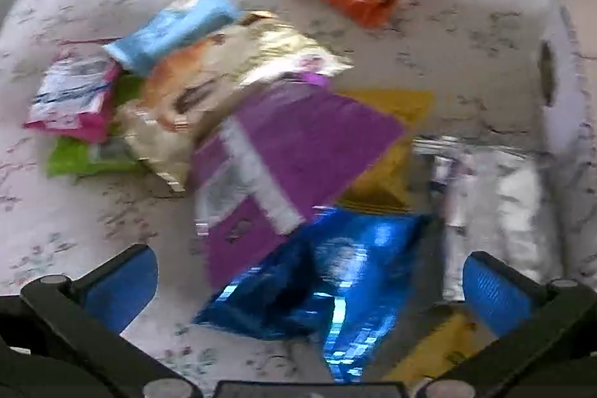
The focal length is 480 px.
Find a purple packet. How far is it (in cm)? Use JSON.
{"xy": [293, 146], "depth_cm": 18.7}
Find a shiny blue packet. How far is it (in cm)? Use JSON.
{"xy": [200, 8], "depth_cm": 29.2}
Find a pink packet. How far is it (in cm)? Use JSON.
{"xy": [72, 103], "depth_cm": 26.8}
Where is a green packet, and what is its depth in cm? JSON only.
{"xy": [72, 155], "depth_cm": 26.8}
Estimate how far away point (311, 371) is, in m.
0.205
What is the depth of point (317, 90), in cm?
20.4
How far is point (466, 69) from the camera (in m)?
0.284
